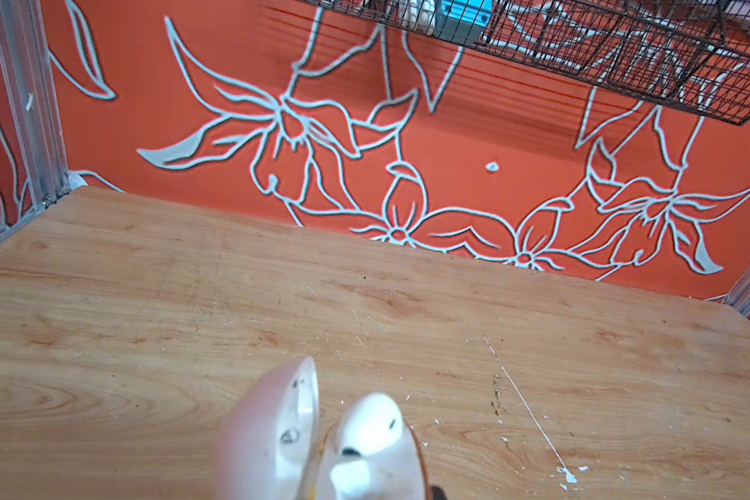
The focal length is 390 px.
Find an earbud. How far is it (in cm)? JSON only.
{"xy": [372, 423], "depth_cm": 8.4}
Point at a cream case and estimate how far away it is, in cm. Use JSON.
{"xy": [275, 477], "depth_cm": 7.0}
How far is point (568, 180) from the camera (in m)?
0.627
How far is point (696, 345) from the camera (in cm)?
58.2
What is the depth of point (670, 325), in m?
0.611
